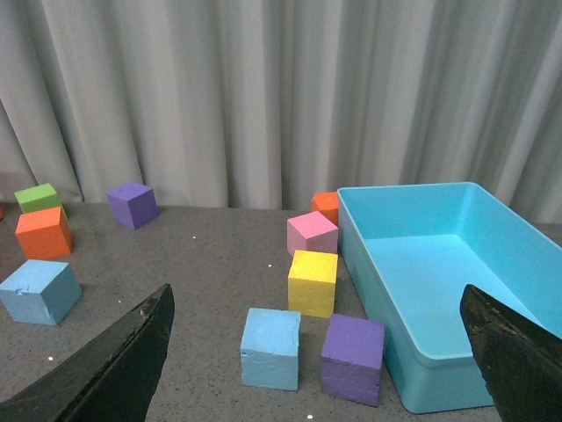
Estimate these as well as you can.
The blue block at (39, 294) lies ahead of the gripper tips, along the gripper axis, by 24 centimetres.
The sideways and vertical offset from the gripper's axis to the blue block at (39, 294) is 30 centimetres to the left and 22 centimetres down.
